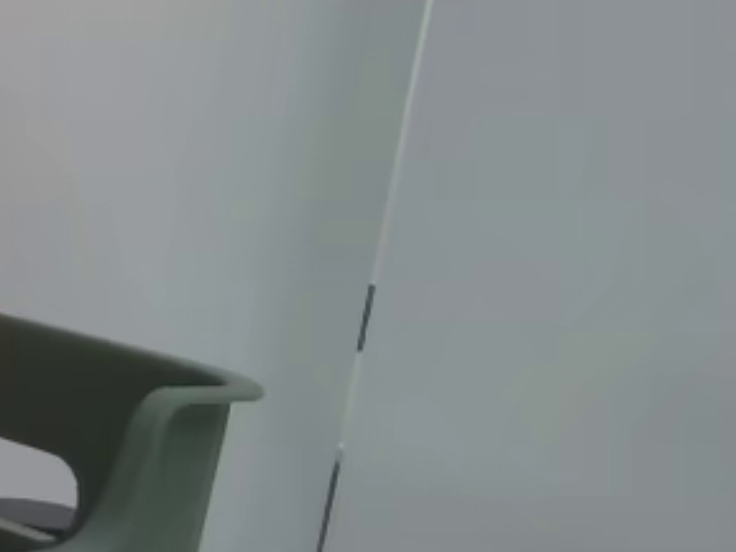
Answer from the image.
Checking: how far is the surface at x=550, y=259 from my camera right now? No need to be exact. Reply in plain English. Around 955 millimetres.
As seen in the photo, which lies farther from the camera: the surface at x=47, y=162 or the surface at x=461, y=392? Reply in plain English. The surface at x=461, y=392 is further.
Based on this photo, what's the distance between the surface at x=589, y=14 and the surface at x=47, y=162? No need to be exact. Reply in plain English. 386 millimetres or so.
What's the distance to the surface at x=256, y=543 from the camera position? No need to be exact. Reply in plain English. Estimated at 936 millimetres.
